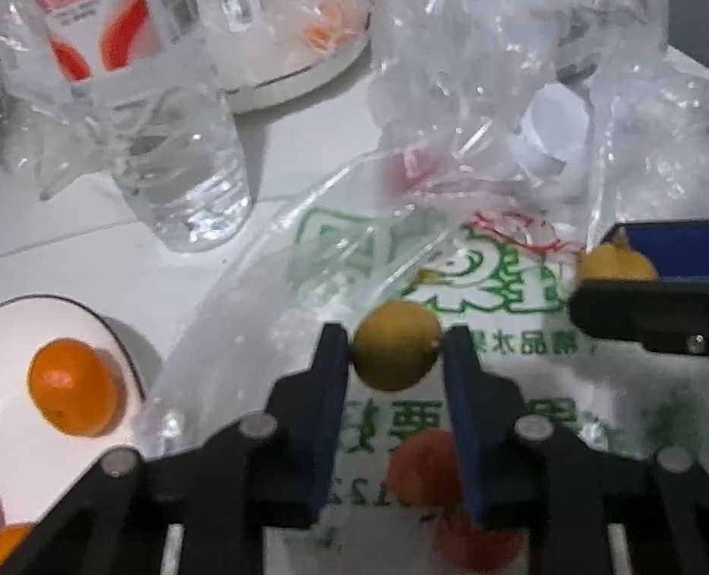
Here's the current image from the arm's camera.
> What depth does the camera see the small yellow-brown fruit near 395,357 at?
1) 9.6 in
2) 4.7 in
2)
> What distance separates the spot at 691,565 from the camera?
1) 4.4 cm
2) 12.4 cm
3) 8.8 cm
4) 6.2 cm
1)
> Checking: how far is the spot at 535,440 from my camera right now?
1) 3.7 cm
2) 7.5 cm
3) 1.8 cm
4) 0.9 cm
2)
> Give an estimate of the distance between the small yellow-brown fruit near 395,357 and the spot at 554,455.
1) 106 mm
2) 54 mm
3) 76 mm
2)
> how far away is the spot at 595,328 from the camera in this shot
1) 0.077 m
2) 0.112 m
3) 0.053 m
2)
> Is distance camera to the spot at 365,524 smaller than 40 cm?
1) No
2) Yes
2)
